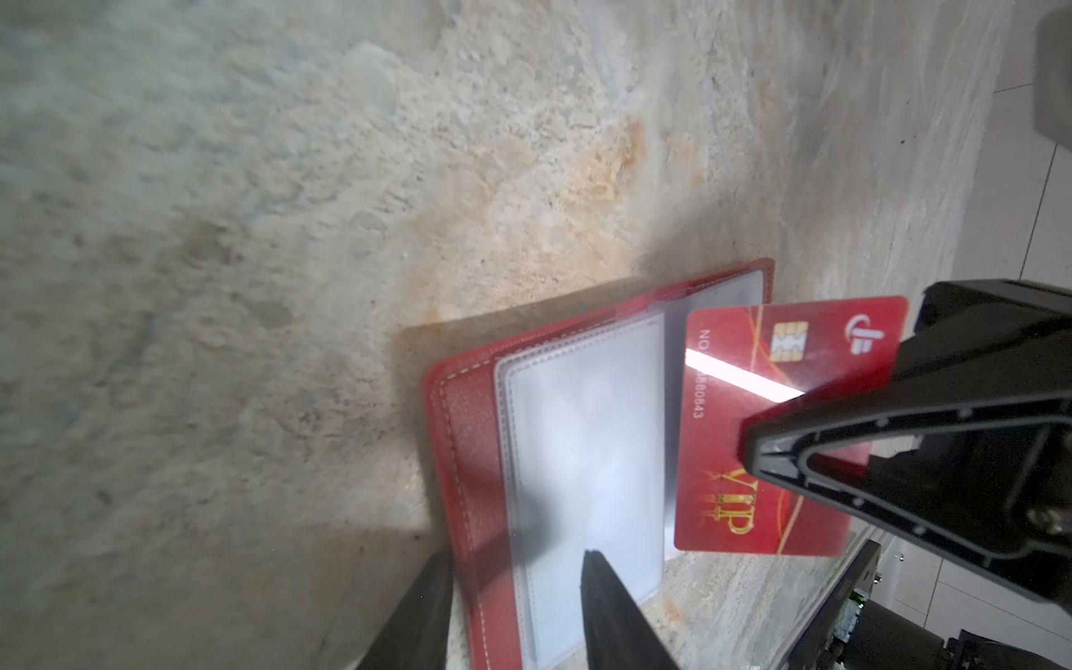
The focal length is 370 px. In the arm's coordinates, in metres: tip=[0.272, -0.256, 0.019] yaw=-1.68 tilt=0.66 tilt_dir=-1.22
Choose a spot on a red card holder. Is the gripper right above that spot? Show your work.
Red card holder: pixel (459, 380)
Where the gripper would land: (496, 550)
Error right in the image ≈ -0.010 m
Error up in the image ≈ 0.046 m
Image right, in the arm's axes = (cos(yaw), sin(yaw)) = (cos(-1.68), sin(-1.68)) = (-0.109, -0.994)
Image up, in the arm's axes = (-sin(yaw), cos(yaw)) = (0.994, -0.109)
Move = error right * image right + error up * image up = -0.010 * (-0.109, -0.994) + 0.046 * (0.994, -0.109) = (0.047, 0.005) m
New position = tip + move = (0.272, -0.256) + (0.047, 0.005) = (0.319, -0.251) m
Distance to move = sqrt(0.047^2 + 0.005^2) = 0.047 m
Lined up (within 0.02 m)? 0.047 >= 0.02, so no
